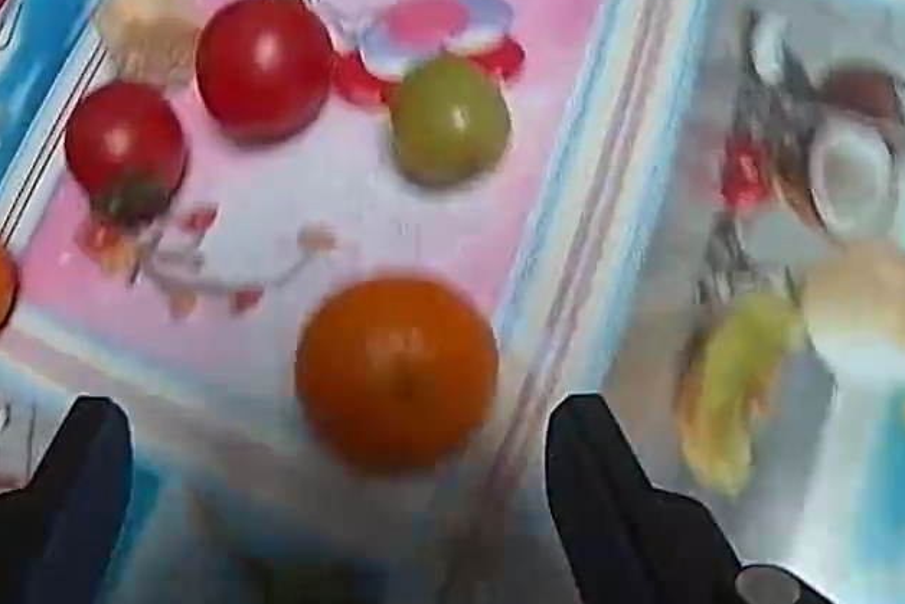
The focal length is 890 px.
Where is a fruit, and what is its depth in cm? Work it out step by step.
Pixel: (395, 365)
Endpoints: (324, 441), (466, 300)
Apparent span = sqrt((466 - 324)**2 + (441 - 300)**2) = 200 px
Physical span ~ 3.3 cm
Depth = focal length * physical span / apparent span = 890 * 3.3 / 200 = 14.7 cm
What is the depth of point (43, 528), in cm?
8.5
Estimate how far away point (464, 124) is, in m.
0.165
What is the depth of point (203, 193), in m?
0.204
